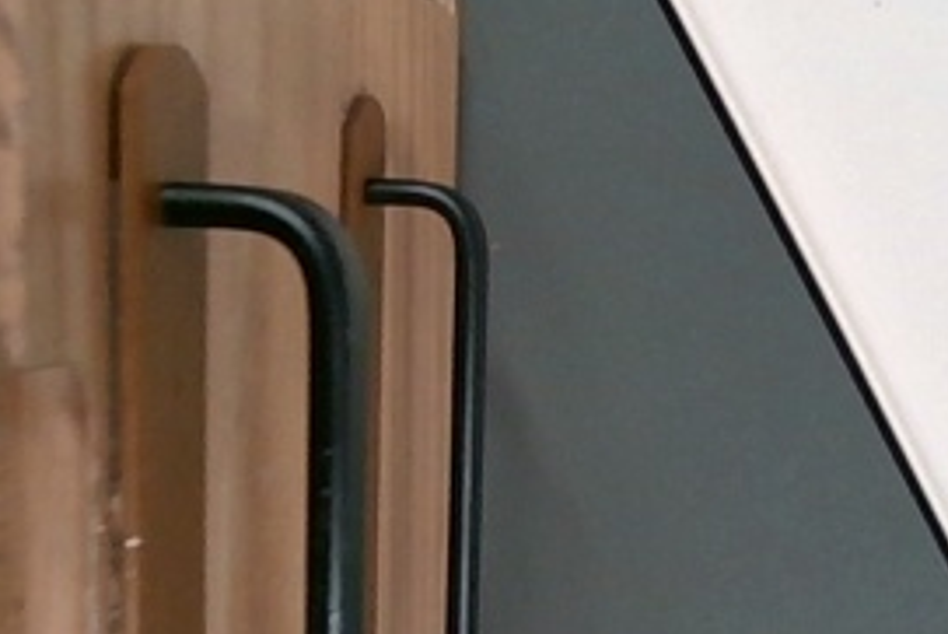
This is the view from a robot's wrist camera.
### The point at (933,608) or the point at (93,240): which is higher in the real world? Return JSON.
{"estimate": "point at (93,240)"}

